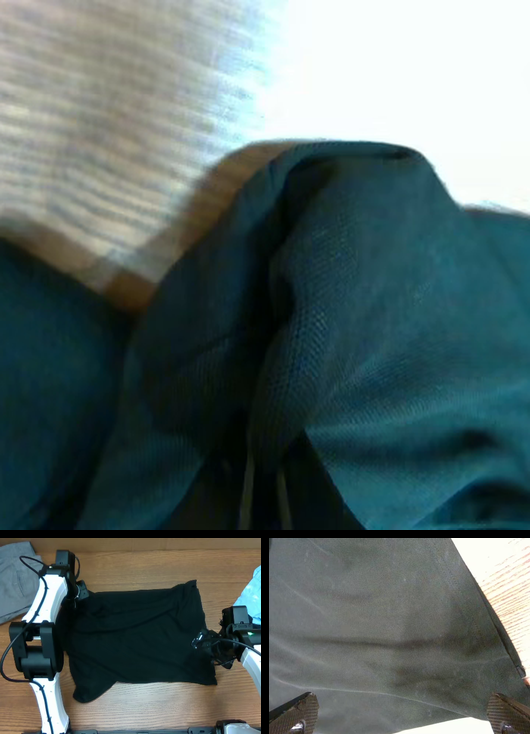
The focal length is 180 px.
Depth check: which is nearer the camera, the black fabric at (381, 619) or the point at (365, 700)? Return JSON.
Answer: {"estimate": "black fabric at (381, 619)"}
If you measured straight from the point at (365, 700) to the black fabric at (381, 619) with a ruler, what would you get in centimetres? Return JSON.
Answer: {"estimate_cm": 11.8}
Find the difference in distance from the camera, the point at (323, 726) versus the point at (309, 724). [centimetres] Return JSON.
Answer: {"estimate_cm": 20.4}
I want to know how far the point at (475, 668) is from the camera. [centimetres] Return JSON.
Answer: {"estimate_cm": 18.4}
